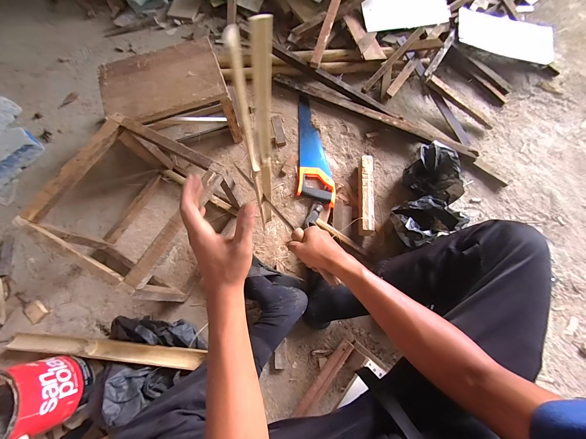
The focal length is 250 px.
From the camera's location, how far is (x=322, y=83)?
0.923 meters

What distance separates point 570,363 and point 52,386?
1.292 m

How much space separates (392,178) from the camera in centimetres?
86.7

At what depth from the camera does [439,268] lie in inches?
20.13

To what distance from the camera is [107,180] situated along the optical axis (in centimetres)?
86.8

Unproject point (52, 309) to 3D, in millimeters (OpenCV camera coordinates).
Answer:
(-679, 254, 715)

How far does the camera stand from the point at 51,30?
108.1 cm

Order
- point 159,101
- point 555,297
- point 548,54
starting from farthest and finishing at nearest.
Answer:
1. point 548,54
2. point 555,297
3. point 159,101

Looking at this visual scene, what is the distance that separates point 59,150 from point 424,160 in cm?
122.1

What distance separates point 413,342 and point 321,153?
64.2cm

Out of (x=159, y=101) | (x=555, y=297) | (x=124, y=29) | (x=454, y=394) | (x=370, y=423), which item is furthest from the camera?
(x=124, y=29)

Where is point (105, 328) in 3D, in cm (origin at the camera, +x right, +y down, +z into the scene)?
(-51.7, 30.2, 70.0)

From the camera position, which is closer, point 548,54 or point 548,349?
point 548,349

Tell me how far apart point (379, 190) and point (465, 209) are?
0.939 ft

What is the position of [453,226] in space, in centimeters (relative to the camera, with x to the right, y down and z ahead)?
(40.9, 1.8, 64.6)

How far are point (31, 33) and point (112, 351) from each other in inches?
54.07

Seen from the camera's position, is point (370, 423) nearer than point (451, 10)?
Yes

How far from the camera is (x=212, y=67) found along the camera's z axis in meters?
0.693

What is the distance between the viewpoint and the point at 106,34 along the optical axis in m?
1.063

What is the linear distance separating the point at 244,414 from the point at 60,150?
1.085 m

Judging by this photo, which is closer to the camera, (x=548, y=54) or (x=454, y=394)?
(x=454, y=394)

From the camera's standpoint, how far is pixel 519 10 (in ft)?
3.385

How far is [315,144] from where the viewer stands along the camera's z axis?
0.874 m
